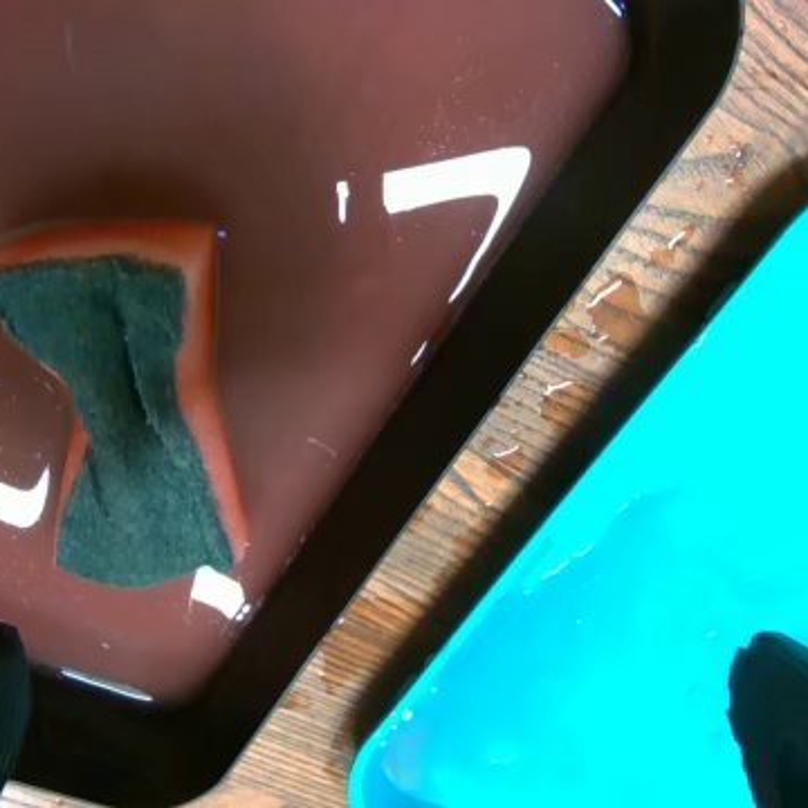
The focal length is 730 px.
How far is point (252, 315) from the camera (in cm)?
19.9
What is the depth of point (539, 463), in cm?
23.7
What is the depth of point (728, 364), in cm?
23.0
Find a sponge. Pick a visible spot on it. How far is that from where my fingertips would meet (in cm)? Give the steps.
Where the fingertips would meet: pixel (375, 664), depth: about 9.5 cm
Sponge: pixel (97, 290), depth: about 16.1 cm
Ahead = object depth - fingertip depth = 16.1 - 9.5 = 6.6 cm
Right of the fingertips: about -6.2 cm
Down from the fingertips: about -5.9 cm
Total distance = sqrt(ahead^2 + right^2 + down^2) = sqrt(6.6^2 + (-6.2)^2 + (-5.9)^2) = 10.8 cm
